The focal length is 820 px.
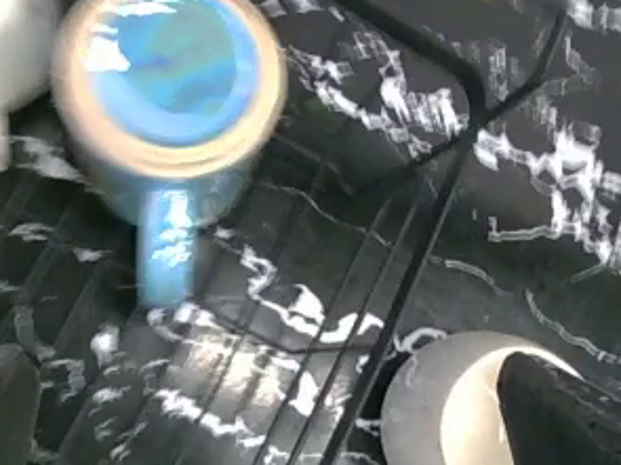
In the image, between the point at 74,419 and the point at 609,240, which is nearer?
the point at 74,419

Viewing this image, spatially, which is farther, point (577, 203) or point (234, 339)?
point (577, 203)

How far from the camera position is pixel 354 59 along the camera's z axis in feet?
1.570

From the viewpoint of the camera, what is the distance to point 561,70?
1.663 ft

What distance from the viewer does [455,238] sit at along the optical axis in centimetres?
47.3

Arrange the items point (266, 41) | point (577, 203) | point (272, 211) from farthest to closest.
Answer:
point (577, 203), point (272, 211), point (266, 41)

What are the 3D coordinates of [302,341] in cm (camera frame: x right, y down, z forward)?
(-0.5, 5.9, 44.3)

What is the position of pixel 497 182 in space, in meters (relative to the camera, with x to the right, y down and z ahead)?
(0.109, -0.029, 0.484)

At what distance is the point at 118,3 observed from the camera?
1.002 ft

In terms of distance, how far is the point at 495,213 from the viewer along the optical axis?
0.480 metres

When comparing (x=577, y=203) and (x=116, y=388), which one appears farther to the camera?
(x=577, y=203)

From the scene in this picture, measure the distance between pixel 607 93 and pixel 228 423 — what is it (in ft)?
0.994

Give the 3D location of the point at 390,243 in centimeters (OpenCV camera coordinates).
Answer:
(4.5, 0.6, 46.5)

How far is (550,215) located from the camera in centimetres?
48.8

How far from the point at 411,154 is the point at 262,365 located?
148mm

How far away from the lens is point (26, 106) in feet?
1.424

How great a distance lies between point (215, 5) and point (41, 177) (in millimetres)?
166

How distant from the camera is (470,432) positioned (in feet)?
1.475

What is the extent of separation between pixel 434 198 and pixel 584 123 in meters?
0.109

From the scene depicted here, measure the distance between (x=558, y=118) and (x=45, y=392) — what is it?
1.094 ft

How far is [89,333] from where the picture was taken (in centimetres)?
42.1

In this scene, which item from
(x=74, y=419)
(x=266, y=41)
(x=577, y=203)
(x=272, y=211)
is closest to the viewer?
(x=266, y=41)

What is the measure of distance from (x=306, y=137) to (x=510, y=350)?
166 millimetres
